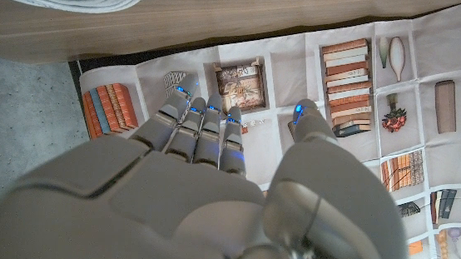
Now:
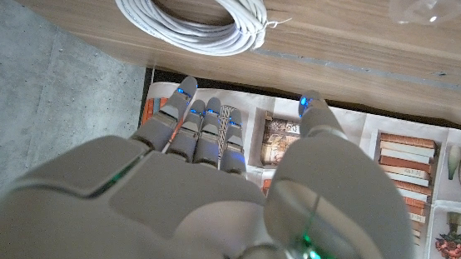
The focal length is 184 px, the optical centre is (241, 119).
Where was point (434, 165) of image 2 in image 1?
[369, 60]
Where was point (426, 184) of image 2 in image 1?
[366, 78]
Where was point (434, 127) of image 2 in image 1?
[363, 26]
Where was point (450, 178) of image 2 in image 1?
[384, 67]
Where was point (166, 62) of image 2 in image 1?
[86, 45]
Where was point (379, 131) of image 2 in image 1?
[320, 46]
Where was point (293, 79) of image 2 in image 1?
[225, 18]
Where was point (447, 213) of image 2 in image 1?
[386, 97]
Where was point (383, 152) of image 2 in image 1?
[327, 65]
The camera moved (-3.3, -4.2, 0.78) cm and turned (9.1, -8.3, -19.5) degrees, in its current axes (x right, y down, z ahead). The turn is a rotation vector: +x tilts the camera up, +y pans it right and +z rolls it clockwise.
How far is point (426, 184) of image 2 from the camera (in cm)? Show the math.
Same point in image 1: (366, 78)
Lens distortion: small, but non-square pixels can throw off triangulation
Estimated depth ≈ 47.9 cm
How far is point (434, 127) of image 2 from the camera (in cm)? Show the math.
Same point in image 1: (363, 26)
Lens distortion: small, but non-square pixels can throw off triangulation
Estimated depth ≈ 47.5 cm
